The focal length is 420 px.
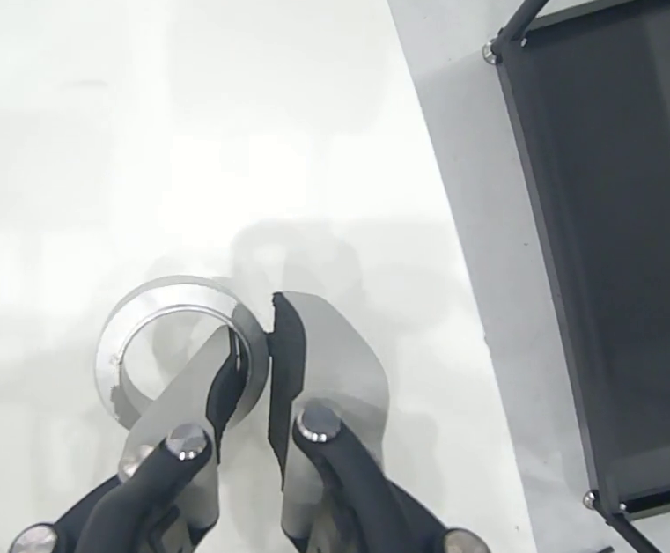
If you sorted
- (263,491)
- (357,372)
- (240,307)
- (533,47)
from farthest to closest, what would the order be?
(533,47), (263,491), (240,307), (357,372)

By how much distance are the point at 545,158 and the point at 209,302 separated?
0.72 m

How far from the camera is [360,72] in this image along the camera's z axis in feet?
0.45

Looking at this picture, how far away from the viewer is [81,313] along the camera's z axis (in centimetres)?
13.8

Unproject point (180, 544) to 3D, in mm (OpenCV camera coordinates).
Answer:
(-31, 54, 74)

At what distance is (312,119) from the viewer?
138 mm

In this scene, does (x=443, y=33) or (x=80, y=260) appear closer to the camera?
(x=80, y=260)

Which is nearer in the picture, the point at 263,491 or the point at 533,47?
the point at 263,491

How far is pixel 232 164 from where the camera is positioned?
0.14 metres

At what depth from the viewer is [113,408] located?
0.13 metres

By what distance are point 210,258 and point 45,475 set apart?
11.3 centimetres

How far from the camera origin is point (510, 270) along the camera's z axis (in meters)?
0.78

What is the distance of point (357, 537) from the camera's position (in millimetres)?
67

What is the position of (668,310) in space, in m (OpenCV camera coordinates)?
(0.533, 0.055, 0.727)

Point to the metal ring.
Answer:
[163,294]

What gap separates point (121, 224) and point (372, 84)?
0.09 metres

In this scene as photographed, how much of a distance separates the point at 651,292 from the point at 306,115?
30.84 inches

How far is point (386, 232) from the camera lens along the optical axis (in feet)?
0.46
